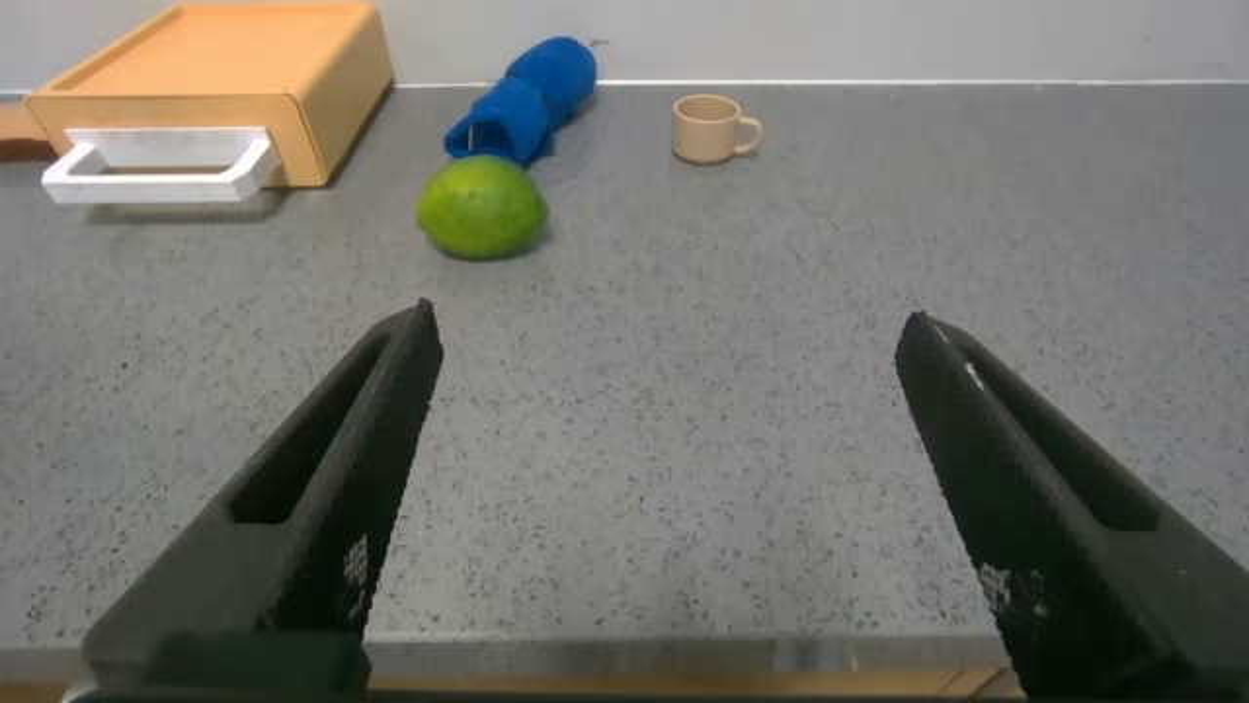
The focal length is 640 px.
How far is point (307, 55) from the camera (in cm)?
51.7
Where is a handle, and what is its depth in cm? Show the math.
Location: (149, 147)
Endpoints: (53, 165), (280, 165)
Size in the image = 280 - 53 = 227 px
Actual size: about 15.4 cm
Distance from the camera = focal length * actual size / size in the image = 640 * 15.4 / 227 = 43.4 cm
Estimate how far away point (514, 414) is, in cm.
33.7
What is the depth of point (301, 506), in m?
0.076
